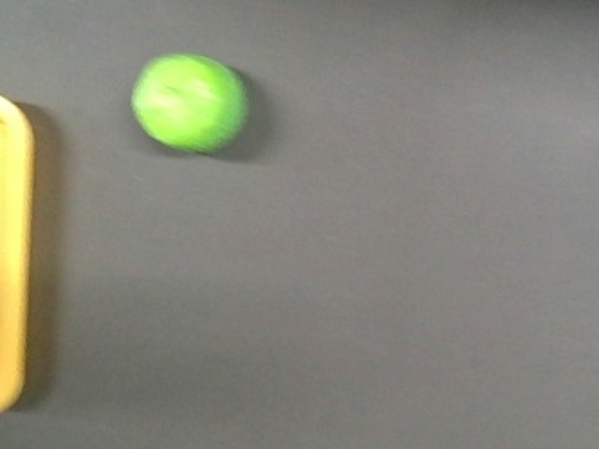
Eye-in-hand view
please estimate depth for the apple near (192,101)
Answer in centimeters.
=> In this image, the depth of the apple near (192,101) is roughly 49.7 cm.
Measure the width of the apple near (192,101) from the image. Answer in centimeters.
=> The apple near (192,101) measures 9.0 cm across.
